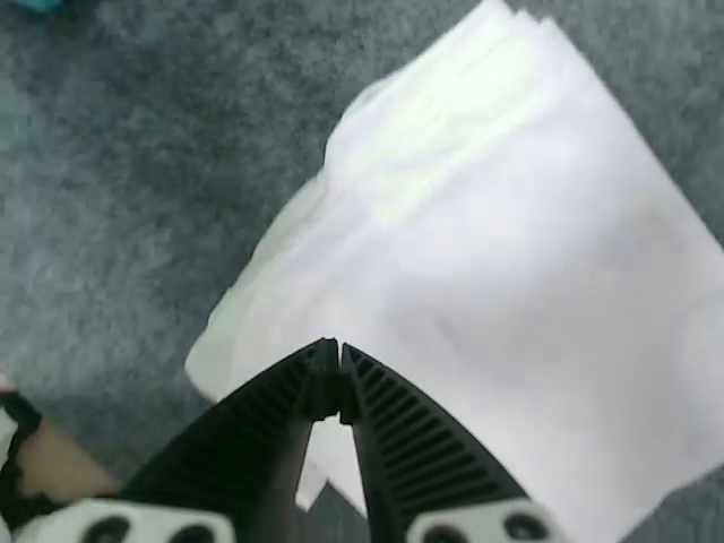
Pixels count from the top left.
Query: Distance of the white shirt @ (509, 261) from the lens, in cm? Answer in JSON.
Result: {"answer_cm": 17.4}
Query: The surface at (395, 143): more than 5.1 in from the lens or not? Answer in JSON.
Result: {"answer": true}
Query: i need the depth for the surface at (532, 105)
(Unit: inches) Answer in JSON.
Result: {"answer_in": 6.3}
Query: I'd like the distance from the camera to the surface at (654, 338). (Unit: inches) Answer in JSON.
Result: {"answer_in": 7.1}
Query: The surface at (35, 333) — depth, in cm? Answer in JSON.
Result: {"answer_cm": 17.9}
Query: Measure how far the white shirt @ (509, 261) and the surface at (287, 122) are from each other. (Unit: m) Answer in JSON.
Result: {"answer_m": 0.086}
